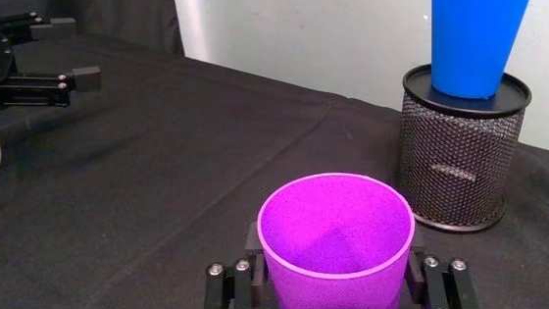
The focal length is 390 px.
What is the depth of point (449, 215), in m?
0.27
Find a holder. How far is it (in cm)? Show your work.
Location: (463, 152)
Opposite edges: (401, 142), (511, 156)
Apparent span = sqrt((511 - 401)**2 + (156 - 142)**2) = 111 px
True span ~ 7.3 cm
Depth = focal length * true span / apparent span = 390 * 7.3 / 111 = 25.6 cm
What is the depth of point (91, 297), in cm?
23.0
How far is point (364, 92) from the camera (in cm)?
81.7
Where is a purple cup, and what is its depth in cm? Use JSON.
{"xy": [335, 245], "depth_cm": 16.1}
